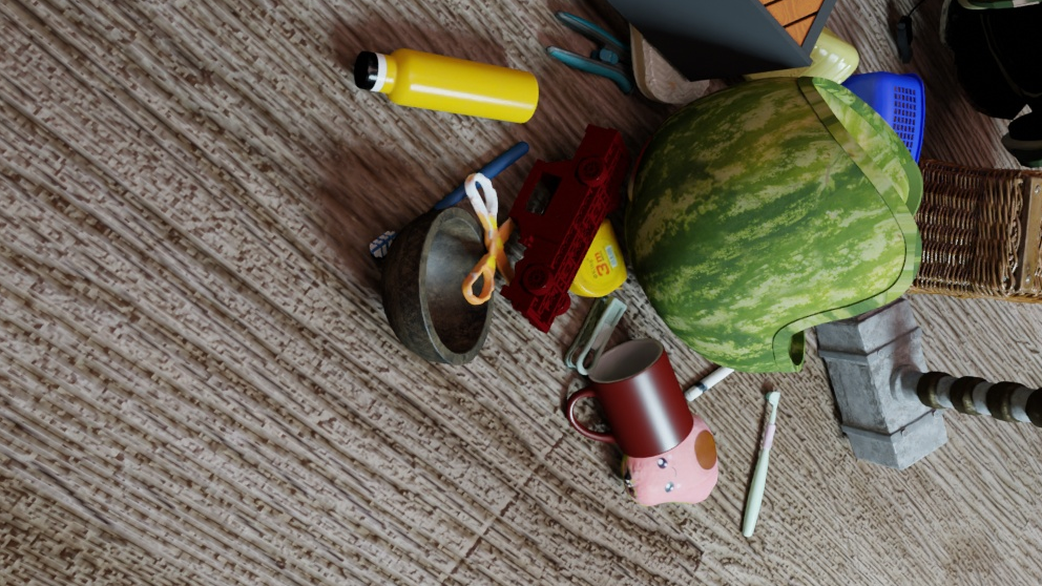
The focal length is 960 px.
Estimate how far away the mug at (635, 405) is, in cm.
87.5
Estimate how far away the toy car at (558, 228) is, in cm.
80.3
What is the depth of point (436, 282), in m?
0.718
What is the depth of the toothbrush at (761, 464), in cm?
100.9
